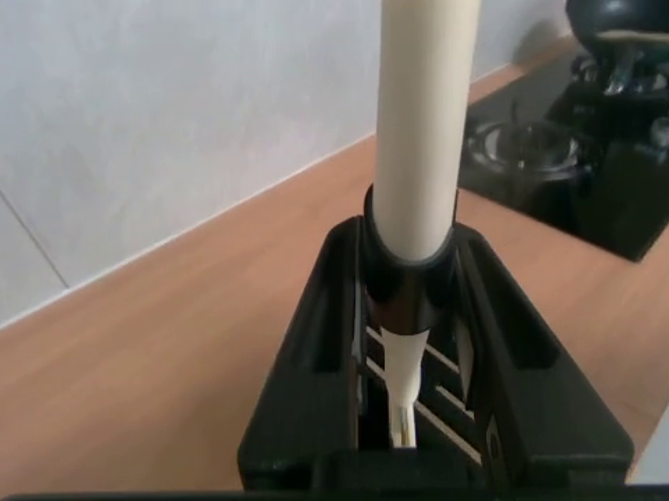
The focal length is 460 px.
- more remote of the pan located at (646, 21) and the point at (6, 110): The pan located at (646, 21)
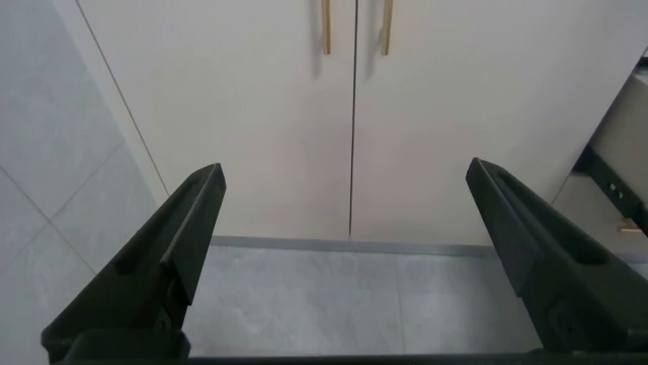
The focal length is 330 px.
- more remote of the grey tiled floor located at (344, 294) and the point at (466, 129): The grey tiled floor located at (344, 294)
